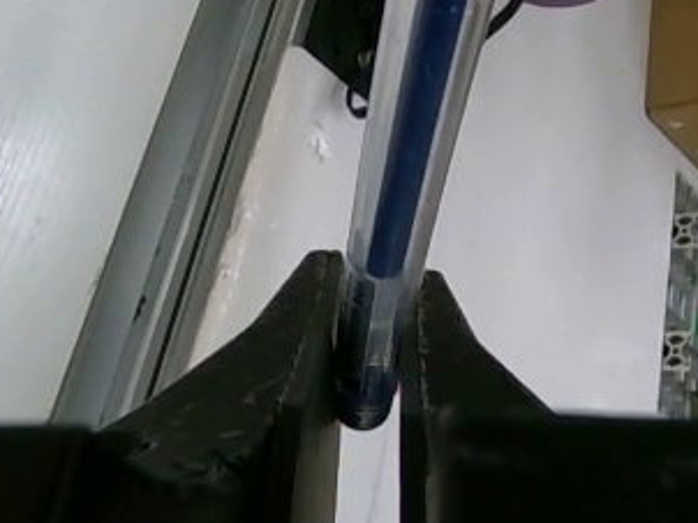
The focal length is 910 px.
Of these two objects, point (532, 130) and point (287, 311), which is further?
point (532, 130)

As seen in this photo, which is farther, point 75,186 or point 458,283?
point 458,283

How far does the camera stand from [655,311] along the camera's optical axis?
812 millimetres

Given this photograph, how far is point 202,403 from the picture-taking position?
89mm

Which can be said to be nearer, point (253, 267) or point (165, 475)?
point (165, 475)

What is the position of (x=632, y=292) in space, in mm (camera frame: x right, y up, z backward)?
(245, -27, -776)

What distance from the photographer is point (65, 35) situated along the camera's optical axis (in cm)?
37.3

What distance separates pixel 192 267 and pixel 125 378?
0.060 metres

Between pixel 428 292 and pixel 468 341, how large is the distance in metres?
0.017

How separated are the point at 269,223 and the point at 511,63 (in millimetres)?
282

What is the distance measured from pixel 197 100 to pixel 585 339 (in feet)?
1.320

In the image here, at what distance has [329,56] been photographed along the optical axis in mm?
482

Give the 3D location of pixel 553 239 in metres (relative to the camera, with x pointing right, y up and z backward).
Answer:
(0.154, 0.017, -0.675)

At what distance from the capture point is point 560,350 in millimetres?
673

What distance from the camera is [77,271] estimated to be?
0.373 m

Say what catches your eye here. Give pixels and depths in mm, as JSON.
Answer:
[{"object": "blue pen", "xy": [435, 54], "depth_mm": 82}]

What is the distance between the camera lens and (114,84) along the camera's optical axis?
390 millimetres

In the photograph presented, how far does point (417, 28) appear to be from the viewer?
80 millimetres
